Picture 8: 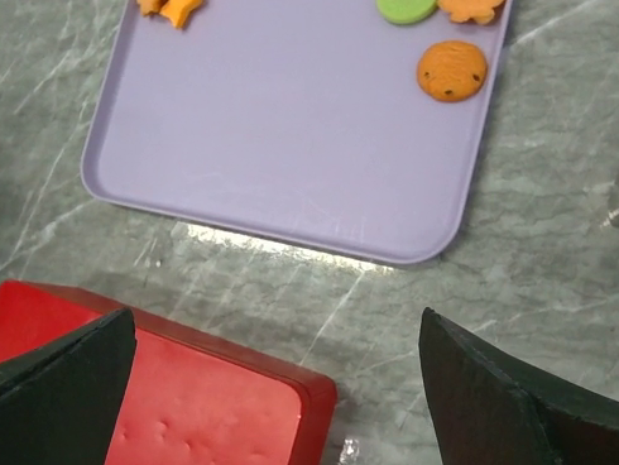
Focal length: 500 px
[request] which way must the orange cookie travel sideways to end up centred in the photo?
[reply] left
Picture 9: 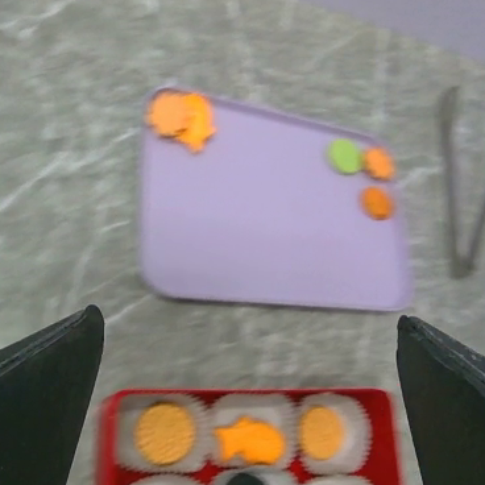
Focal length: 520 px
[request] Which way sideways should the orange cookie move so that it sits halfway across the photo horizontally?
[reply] right
